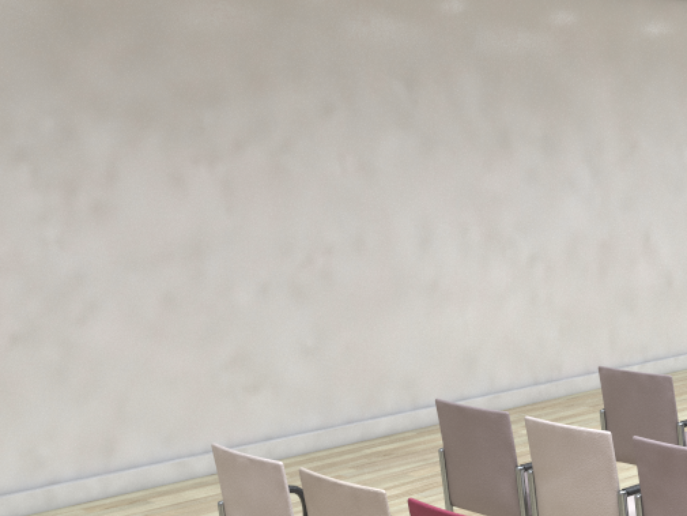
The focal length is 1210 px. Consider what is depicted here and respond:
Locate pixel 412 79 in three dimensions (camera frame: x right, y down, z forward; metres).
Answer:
(0.52, -1.33, 8.96)

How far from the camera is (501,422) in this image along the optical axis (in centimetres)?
528

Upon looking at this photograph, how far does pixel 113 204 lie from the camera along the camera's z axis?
289 inches

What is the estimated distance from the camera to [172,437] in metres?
7.71

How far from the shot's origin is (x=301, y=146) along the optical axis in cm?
829

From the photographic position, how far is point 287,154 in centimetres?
821

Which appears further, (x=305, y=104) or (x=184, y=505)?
(x=305, y=104)

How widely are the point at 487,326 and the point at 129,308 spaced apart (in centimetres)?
328

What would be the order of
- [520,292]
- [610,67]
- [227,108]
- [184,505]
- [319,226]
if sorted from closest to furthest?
[184,505] < [227,108] < [319,226] < [520,292] < [610,67]

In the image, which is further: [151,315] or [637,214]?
[637,214]

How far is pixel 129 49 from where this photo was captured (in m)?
7.36

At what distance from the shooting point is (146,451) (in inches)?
299

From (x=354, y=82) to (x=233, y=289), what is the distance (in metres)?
1.77

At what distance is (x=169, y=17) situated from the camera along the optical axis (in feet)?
24.7

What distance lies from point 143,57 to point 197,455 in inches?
100

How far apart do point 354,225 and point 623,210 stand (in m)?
3.23

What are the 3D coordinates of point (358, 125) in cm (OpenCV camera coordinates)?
(11, -95, 862)

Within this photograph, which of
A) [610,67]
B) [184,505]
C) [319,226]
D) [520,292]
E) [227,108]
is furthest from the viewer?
[610,67]

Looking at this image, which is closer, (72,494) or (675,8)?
(72,494)

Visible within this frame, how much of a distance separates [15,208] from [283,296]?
2042 mm

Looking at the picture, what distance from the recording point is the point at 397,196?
351 inches

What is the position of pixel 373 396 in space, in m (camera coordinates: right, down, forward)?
(0.22, 1.00, 8.84)

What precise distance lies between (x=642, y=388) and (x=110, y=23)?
3760 millimetres
